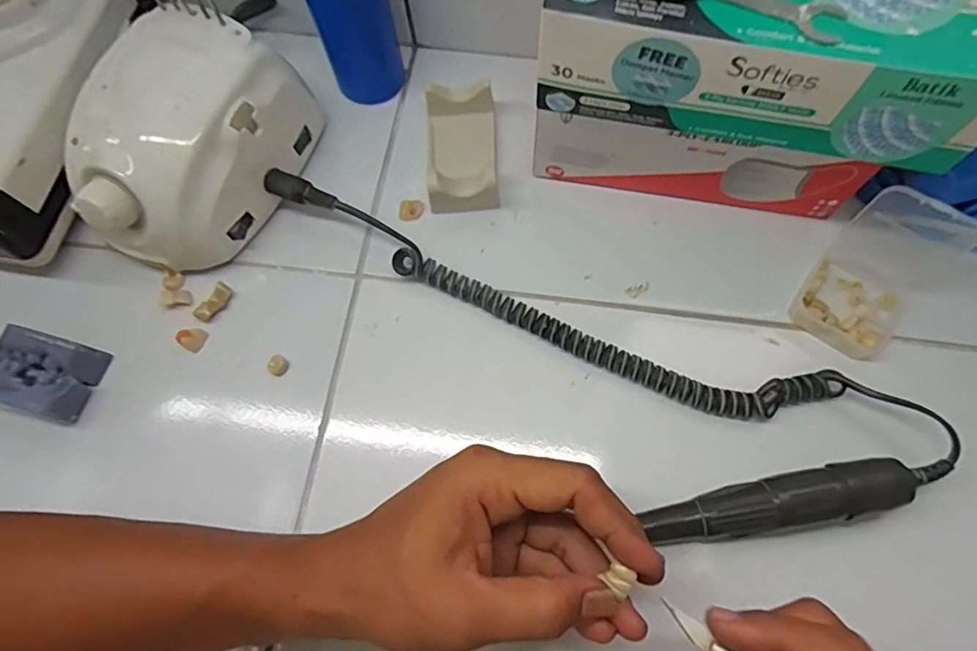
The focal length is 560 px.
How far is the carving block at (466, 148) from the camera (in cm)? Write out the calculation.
Endpoints: (458, 89), (463, 211)
Actual span ≈ 8.2 cm
Span in pixels = sqrt((463 - 458)^2 + (211 - 89)^2) = 122 px
Distance from the camera = focal length * actual span / span in pixels = 560 * 8.2 / 122 = 37.6 cm
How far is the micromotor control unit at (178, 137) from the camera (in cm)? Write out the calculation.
Endpoints: (249, 31), (108, 245)
Actual span ≈ 16.2 cm
Span in pixels = sqrt((249 - 108)^2 + (245 - 31)^2) = 256 px
Distance from the camera = focal length * actual span / span in pixels = 560 * 16.2 / 256 = 35.4 cm
